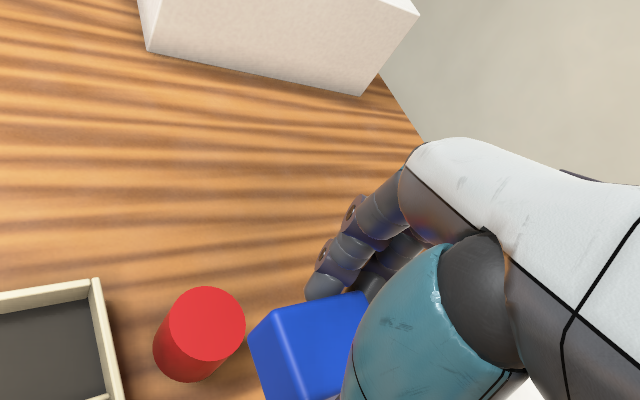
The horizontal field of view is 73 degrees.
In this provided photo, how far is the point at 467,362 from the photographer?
90 mm

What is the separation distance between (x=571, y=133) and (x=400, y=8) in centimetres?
46.7

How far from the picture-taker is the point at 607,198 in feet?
0.256

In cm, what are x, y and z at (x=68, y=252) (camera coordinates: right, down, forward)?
(-19.8, 4.1, 33.9)

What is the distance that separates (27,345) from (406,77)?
40.83 inches

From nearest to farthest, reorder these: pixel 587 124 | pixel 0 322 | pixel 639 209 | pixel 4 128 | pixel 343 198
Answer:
pixel 639 209
pixel 0 322
pixel 4 128
pixel 343 198
pixel 587 124

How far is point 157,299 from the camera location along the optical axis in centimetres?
35.2

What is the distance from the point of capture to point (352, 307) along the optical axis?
8.78 inches

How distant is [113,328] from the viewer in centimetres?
32.3

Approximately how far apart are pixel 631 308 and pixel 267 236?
1.300 feet

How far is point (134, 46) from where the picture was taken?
51.7 centimetres

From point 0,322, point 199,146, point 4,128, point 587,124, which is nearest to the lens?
point 0,322

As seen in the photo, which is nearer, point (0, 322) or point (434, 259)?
point (434, 259)

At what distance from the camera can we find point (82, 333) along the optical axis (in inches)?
11.94

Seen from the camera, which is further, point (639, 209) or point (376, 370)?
point (376, 370)

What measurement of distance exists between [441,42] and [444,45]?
0.012m

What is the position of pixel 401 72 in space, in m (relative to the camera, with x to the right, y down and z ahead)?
(0.217, -0.339, 1.147)

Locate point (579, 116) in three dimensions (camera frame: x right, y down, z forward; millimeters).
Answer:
(494, -159, 821)

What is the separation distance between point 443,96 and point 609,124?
14.48 inches

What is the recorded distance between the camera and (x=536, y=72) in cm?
87.7

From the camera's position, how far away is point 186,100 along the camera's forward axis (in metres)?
0.507

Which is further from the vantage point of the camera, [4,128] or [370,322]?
[4,128]

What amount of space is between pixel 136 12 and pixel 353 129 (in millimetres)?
331
